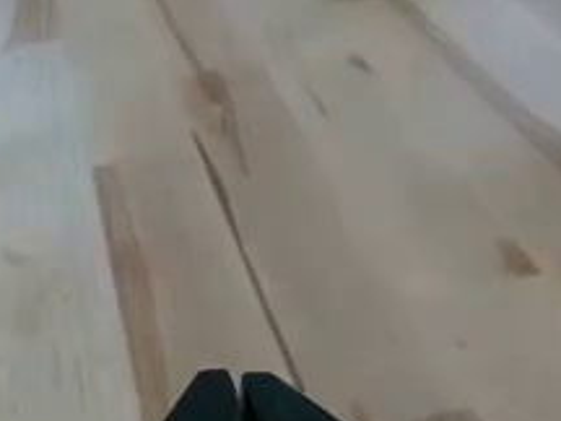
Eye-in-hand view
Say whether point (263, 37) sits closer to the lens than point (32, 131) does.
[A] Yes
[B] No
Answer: B
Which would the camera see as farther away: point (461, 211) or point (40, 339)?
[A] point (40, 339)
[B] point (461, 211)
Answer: B
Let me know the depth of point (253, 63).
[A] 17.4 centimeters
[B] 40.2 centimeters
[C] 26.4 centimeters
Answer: B
